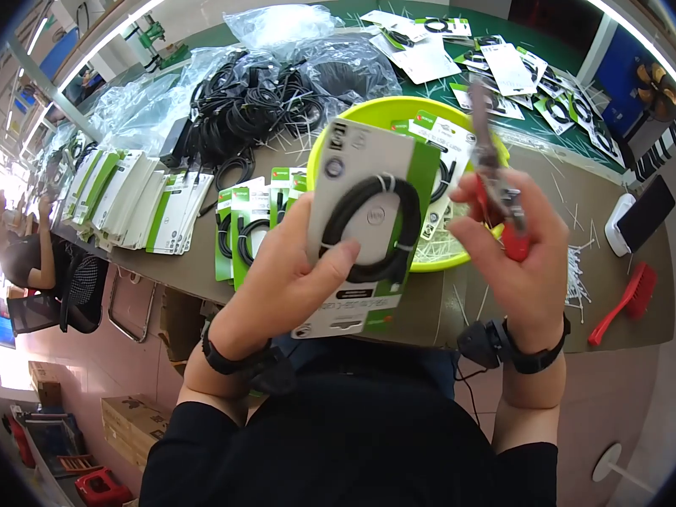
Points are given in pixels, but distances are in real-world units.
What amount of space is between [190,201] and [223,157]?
114mm

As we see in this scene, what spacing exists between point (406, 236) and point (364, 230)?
0.118ft

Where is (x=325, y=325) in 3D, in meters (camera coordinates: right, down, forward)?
(-0.012, 0.064, 0.223)

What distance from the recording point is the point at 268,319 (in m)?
0.165

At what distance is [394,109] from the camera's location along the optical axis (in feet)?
1.188

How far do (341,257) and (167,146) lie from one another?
1.970ft

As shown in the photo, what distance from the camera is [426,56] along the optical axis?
1.603 feet

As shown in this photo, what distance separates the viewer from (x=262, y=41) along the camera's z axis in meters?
0.567

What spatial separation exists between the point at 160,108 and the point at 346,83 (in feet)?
1.806

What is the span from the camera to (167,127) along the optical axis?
556mm

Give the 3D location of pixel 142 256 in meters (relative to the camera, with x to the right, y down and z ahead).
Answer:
(-0.437, 0.010, 0.459)

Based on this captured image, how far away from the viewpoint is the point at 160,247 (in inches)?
17.54

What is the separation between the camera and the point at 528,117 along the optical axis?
1.410 feet

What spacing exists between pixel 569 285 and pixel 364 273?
0.400m

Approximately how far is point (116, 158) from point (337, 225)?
563mm

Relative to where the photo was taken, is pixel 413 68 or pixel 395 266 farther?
pixel 413 68

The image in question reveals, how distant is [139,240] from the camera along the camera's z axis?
44.0cm

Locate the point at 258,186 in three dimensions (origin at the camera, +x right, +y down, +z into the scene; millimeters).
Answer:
(-139, -116, 429)

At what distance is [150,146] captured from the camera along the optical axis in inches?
17.69
